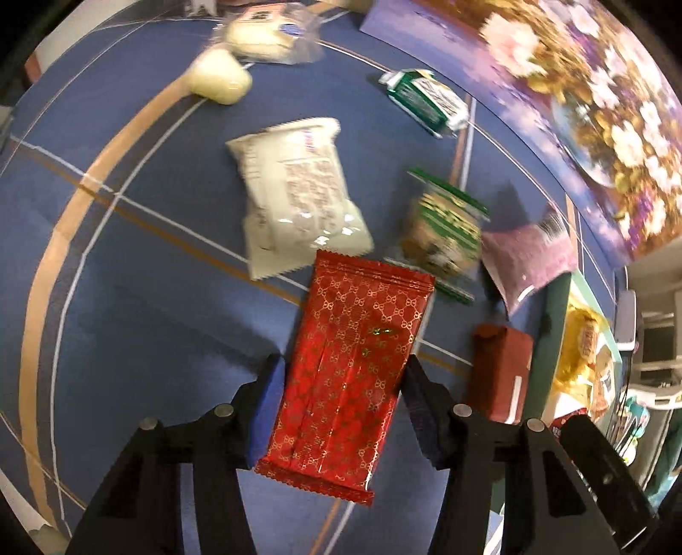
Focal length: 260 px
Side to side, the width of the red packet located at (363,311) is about 0.052 m.
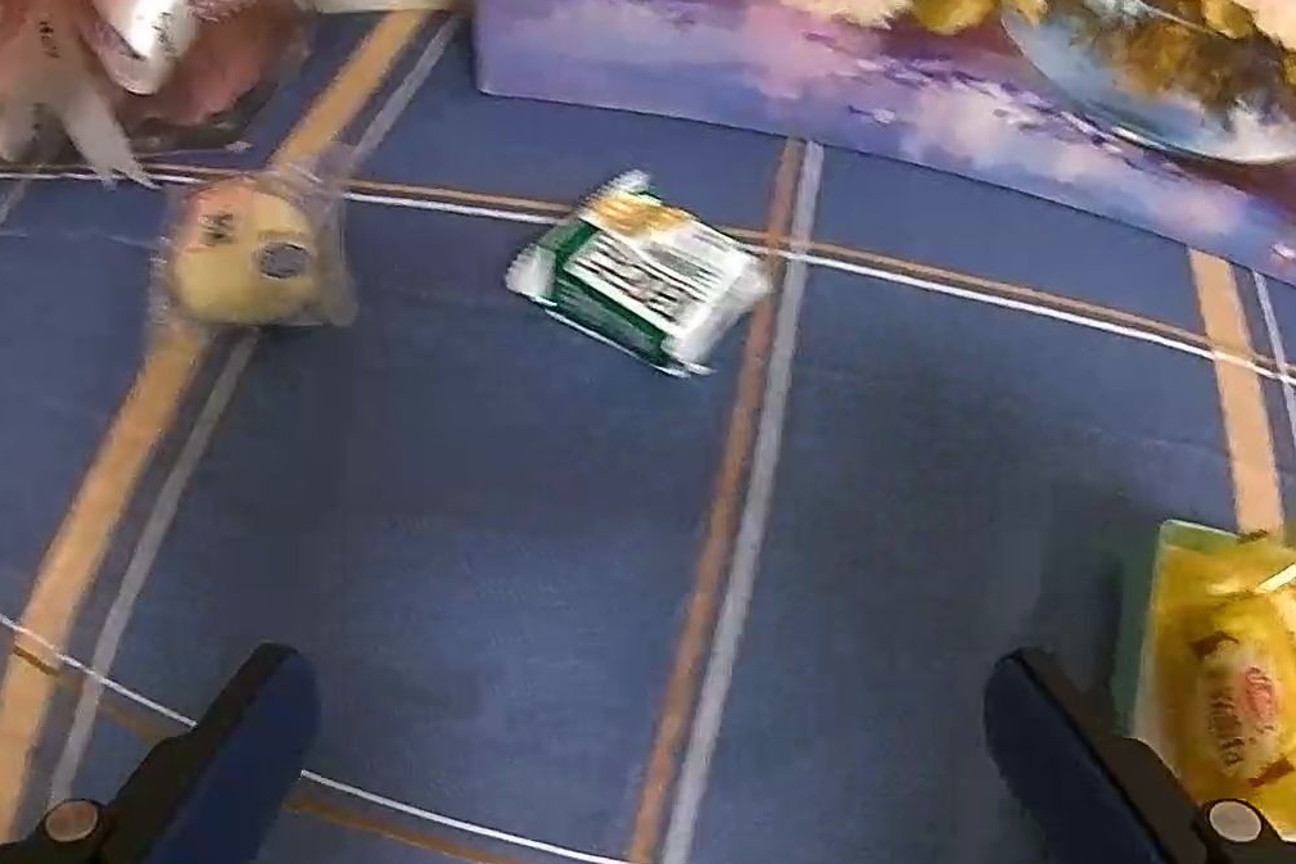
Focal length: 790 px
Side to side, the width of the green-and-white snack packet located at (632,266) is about 0.068 m.
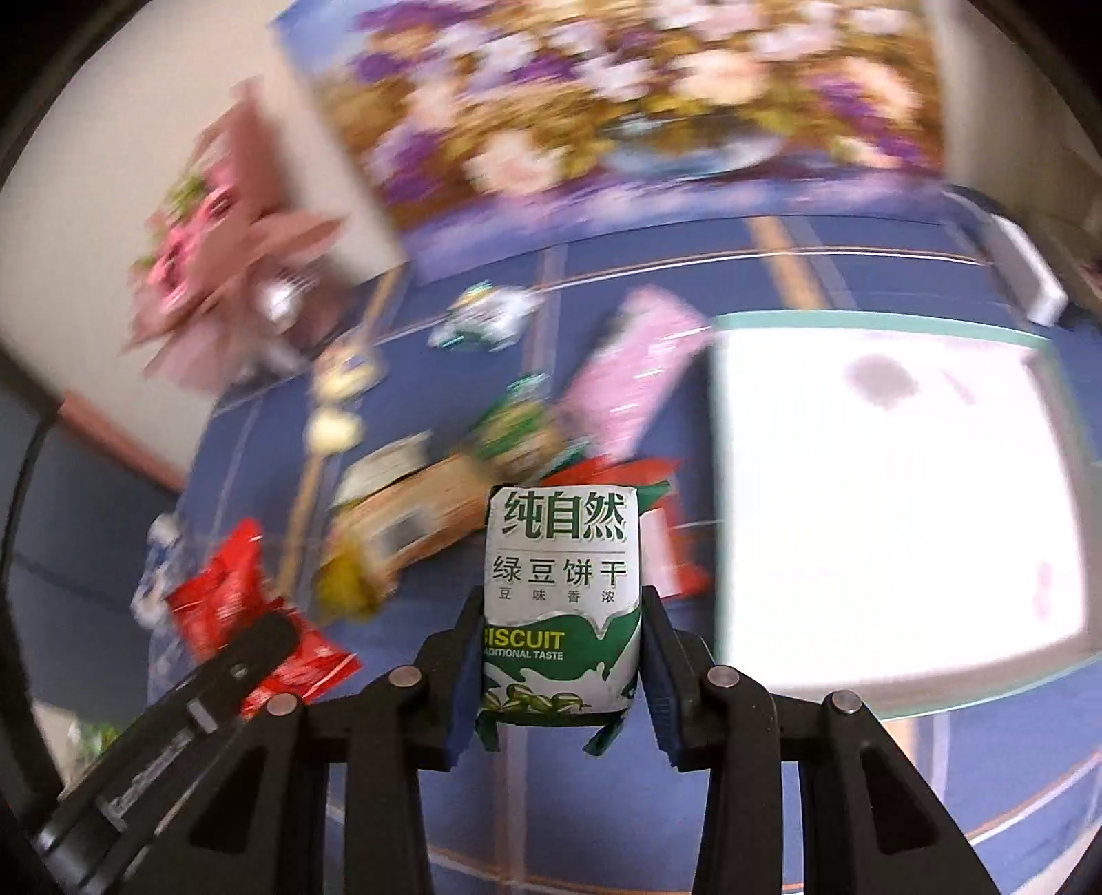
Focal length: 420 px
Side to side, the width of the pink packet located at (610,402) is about 0.052 m.
